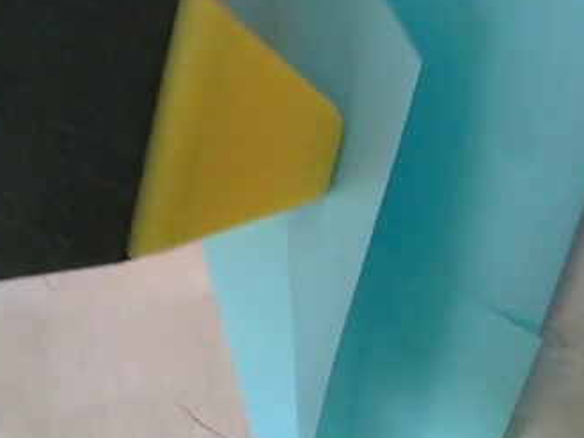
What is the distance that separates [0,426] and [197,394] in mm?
99

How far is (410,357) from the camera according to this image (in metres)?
0.126

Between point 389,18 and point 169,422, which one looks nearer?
point 389,18

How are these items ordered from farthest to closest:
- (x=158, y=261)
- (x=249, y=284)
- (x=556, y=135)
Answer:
(x=158, y=261), (x=249, y=284), (x=556, y=135)

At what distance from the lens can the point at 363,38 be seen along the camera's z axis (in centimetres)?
12.2

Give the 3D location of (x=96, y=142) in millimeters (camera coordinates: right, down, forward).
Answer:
(-24, -10, 86)

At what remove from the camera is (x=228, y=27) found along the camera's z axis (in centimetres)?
8.9

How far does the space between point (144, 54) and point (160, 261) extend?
9.5 centimetres

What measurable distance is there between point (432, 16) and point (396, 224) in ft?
0.123

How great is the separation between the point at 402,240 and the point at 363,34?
3.7 cm

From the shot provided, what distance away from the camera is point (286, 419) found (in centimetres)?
14.5

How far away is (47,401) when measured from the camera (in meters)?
0.206

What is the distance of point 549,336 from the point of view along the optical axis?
0.112 m

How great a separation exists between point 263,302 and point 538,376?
0.059 meters

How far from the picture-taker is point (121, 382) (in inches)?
7.18

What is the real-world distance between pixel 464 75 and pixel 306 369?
0.063m

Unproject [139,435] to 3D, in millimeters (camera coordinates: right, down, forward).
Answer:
(-39, 56, 177)

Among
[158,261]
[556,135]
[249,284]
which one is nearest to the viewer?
[556,135]

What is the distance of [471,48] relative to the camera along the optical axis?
0.122 m

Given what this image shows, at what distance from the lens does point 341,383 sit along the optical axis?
0.133 meters

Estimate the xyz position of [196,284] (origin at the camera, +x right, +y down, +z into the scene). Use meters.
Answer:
(-0.023, 0.016, 0.165)

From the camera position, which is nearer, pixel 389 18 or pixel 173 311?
pixel 389 18
